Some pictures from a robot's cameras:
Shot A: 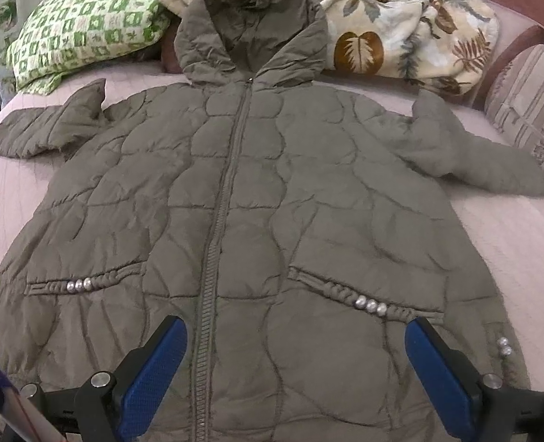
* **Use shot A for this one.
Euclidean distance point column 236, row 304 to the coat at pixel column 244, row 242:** 5.7 centimetres.
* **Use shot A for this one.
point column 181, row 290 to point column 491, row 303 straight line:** 26.0 centimetres.
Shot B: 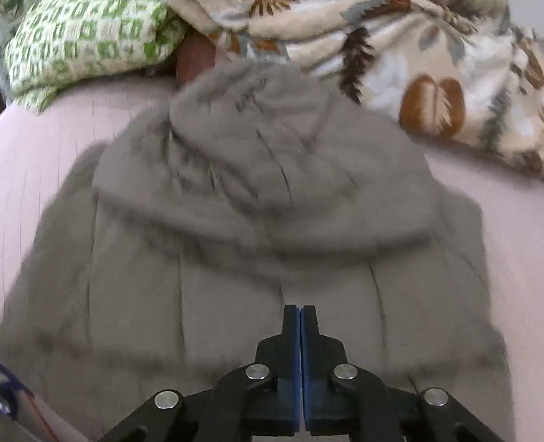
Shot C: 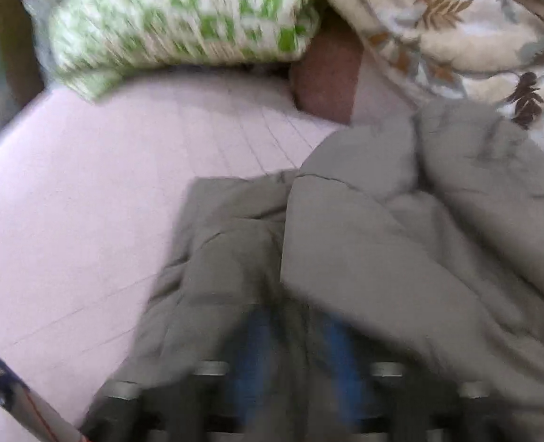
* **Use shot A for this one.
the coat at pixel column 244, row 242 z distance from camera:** 24.5 centimetres.
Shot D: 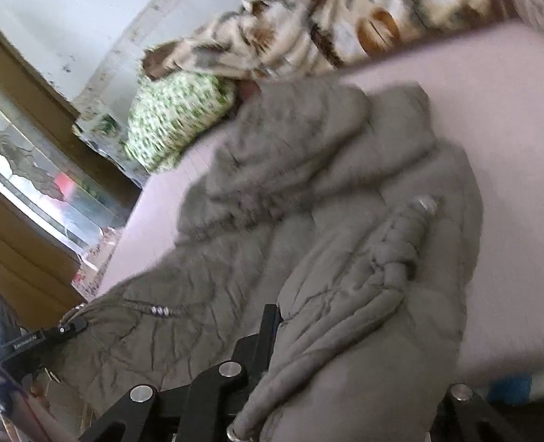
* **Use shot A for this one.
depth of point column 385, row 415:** 15.7 centimetres.
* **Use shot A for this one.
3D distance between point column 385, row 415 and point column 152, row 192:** 28.7 centimetres.
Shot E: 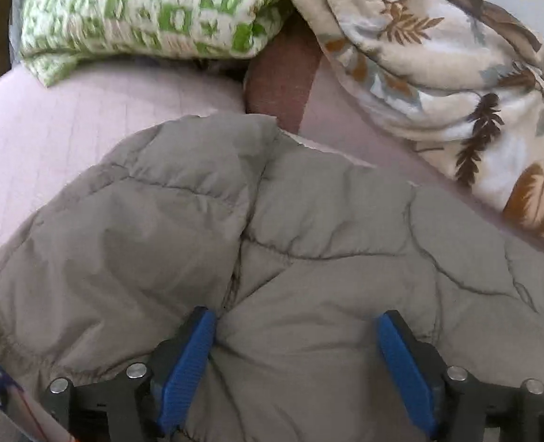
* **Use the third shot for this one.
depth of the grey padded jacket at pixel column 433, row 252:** 10.7 centimetres.
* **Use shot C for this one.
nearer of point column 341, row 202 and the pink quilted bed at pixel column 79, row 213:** Point column 341, row 202.
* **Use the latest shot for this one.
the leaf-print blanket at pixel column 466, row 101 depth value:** 28.4 centimetres.
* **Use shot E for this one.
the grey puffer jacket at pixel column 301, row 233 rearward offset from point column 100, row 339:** 4.6 centimetres.
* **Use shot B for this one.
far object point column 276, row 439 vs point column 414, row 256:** Point column 414, row 256.
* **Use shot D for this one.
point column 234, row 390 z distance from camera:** 7.2 centimetres.
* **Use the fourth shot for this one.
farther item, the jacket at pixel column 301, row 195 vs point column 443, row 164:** The jacket at pixel column 301, row 195.
